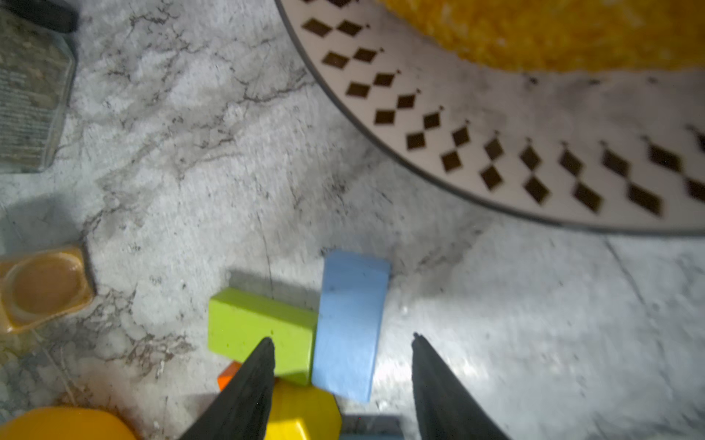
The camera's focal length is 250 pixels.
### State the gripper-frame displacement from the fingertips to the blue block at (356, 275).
5 mm to the right, 18 mm up and 21 mm forward

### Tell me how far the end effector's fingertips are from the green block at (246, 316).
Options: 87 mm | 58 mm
58 mm

